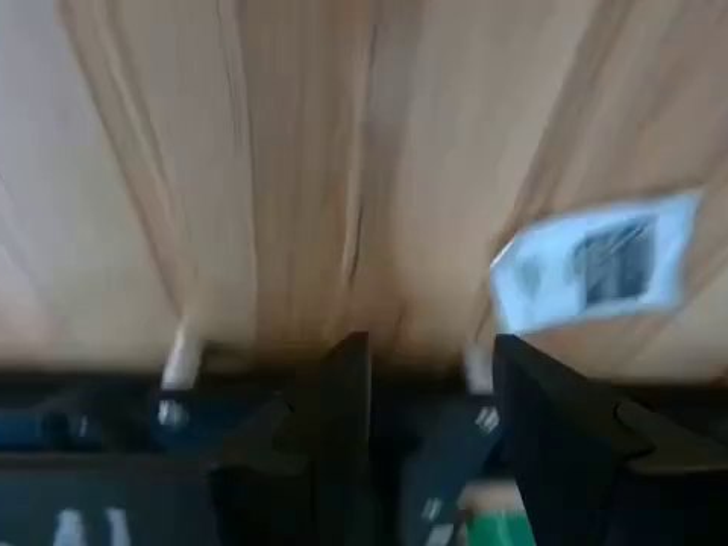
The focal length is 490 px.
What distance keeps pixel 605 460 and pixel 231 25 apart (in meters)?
0.099

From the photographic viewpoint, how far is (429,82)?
0.349 ft

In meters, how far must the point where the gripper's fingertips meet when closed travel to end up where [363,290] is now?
0.051

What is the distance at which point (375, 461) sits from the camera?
0.185m

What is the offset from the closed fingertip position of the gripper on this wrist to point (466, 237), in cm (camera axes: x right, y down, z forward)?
(1.2, -3.0, 3.1)

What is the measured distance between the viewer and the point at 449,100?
10.9cm

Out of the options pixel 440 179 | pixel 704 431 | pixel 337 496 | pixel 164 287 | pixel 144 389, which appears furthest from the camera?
pixel 704 431

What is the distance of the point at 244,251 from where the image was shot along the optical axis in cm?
14.1

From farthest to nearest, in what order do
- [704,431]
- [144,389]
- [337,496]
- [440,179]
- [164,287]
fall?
[704,431], [144,389], [164,287], [440,179], [337,496]

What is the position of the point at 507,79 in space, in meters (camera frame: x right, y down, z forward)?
(0.031, -0.042, 0.106)

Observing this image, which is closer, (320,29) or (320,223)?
(320,29)

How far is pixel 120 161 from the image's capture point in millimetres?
119

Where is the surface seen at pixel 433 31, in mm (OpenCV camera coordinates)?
(14, -49, 99)

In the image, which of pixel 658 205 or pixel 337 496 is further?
pixel 658 205

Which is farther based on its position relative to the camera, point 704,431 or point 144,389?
point 704,431

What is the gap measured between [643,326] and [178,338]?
16.3 cm

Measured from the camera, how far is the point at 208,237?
137mm

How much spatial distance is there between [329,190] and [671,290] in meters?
0.118

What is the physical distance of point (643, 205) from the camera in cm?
13.1

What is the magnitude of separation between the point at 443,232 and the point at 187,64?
75 millimetres

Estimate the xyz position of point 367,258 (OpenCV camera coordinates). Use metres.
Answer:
(0.001, -0.004, 0.144)

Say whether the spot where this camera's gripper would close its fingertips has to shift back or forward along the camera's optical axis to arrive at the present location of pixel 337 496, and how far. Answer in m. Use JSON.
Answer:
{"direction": "back", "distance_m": 0.038}

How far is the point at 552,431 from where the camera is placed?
0.075m

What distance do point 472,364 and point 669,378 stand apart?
0.092m

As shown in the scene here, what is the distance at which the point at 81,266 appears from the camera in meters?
0.144

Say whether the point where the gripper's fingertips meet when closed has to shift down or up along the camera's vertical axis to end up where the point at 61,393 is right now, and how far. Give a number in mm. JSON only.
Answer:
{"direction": "down", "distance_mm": 20}
